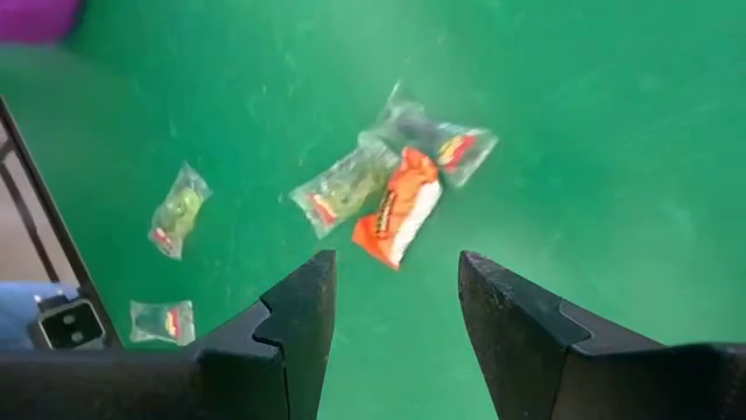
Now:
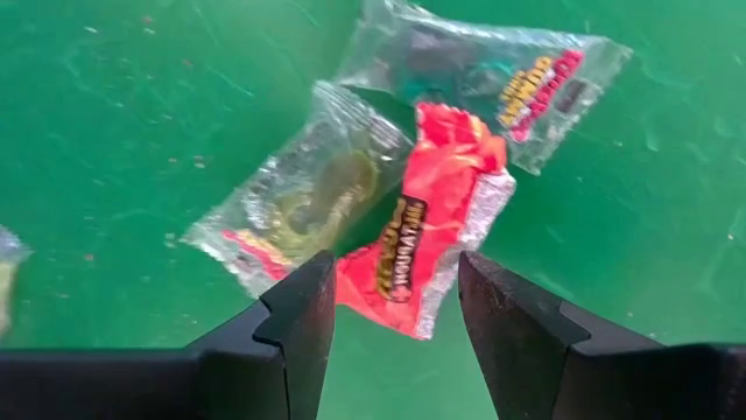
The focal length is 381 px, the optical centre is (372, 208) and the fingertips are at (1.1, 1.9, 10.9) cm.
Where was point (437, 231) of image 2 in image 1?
[400, 208]
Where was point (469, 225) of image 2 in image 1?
[416, 207]
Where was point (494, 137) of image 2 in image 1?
[433, 168]
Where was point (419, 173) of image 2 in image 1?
[397, 179]
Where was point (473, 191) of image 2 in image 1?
[419, 191]
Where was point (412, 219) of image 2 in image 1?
[389, 201]
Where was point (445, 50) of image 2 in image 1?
[418, 126]
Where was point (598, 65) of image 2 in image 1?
[483, 143]
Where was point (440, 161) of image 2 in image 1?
[407, 175]
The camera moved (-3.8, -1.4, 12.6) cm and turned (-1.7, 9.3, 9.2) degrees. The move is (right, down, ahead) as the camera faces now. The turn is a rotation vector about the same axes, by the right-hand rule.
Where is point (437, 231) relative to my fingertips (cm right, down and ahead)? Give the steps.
In image 1: (400, 208)
Lens distortion: small
With the camera's turn undone = (400, 208) rotated by (1.7, -9.3, -9.2) degrees = (337, 197)
Parallax in x = 337 − 437 = -100 px
Pixels from centre = 337 − 372 = -35 px
Depth = (focal length × move right − pixels from centre × move ahead) ÷ parallax = (381 × (-3.8) − (-35) × 12.6) ÷ (-100) = (-1447.8 − (-441)) ÷ (-100) = -1006.8 ÷ (-100) = 10.1 cm
Right of the camera = (x − centre x) × depth ÷ focal length = (437 − 372) × 10.1 ÷ 381 = 1.7 cm
Down from the camera = (y − centre y) × depth ÷ focal length = (231 − 208) × 10.1 ÷ 381 = 0.6 cm
Offset = (right, down, depth) − fingertips = (1.7, 0.6, 10.1) − (1.1, 1.9, 10.9) = (0.6, -1.3, -0.8) cm
Between the fingers? maybe
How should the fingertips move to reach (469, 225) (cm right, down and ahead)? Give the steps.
In image 1: (416, 207)
Lens distortion: small
With the camera's turn undone = (416, 207) rotated by (1.7, -9.3, -9.2) degrees = (353, 194)
Parallax in x = 353 − 469 = -116 px
Pixels from centre = 353 − 372 = -19 px
Depth = (focal length × move right − pixels from centre × move ahead) ÷ parallax = (381 × (-3.8) − (-19) × 12.6) ÷ (-116) = (-1447.8 − (-239.4)) ÷ (-116) = -1208.4 ÷ (-116) = 10.4 cm
Right of the camera = (x − centre x) × depth ÷ focal length = (469 − 372) × 10.4 ÷ 381 = 2.6 cm
Down from the camera = (y − centre y) × depth ÷ focal length = (225 − 208) × 10.4 ÷ 381 = 0.5 cm
Offset = (right, down, depth) − fingertips = (2.6, 0.5, 10.4) − (1.1, 1.9, 10.9) = (1.5, -1.4, -0.5) cm
Between the fingers? maybe
